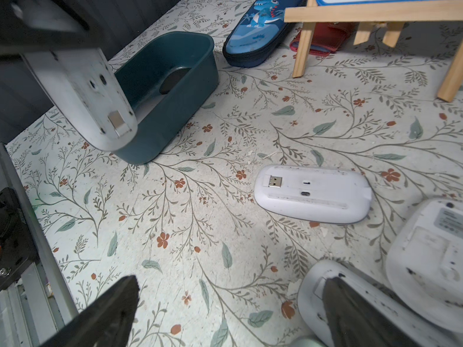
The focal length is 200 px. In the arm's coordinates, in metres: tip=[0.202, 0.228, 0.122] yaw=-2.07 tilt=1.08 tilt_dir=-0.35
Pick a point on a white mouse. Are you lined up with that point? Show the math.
White mouse: at (321, 195)
Where the gripper would land if it went straight down: (264, 303)
Offset right in the picture ≈ 0.065 m
Offset up in the picture ≈ 0.082 m
Picture right, in the arm's axes = (cos(yaw), sin(yaw)) = (cos(-2.07), sin(-2.07)) = (-0.479, -0.878)
Picture up, in the arm's axes = (-sin(yaw), cos(yaw)) = (0.878, -0.479)
Move = offset right × picture right + offset up × picture up = 0.065 × (-0.479, -0.878) + 0.082 × (0.878, -0.479) = (0.041, -0.096) m
Target = tip + move = (0.202, 0.228) + (0.041, -0.096) = (0.243, 0.132) m
Distance to move = √(0.041² + (-0.096)²) = 0.104 m
Lined up (within 0.02 m)? 0.104 ≥ 0.02, so no
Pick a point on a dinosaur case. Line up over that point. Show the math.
Dinosaur case: at (261, 30)
Where the gripper would land if it went straight down: (264, 303)
Offset right in the picture ≈ 0.032 m
Offset up in the picture ≈ 0.384 m
Picture right, in the arm's axes = (cos(yaw), sin(yaw)) = (cos(-2.07), sin(-2.07)) = (-0.479, -0.878)
Picture up, in the arm's axes = (-sin(yaw), cos(yaw)) = (0.878, -0.479)
Move = offset right × picture right + offset up × picture up = 0.032 × (-0.479, -0.878) + 0.384 × (0.878, -0.479) = (0.322, -0.212) m
Target = tip + move = (0.202, 0.228) + (0.322, -0.212) = (0.524, 0.016) m
Distance to move = √(0.322² + (-0.212)²) = 0.386 m
Lined up to begin with (within 0.02 m)? 0.386 ≥ 0.02, so no
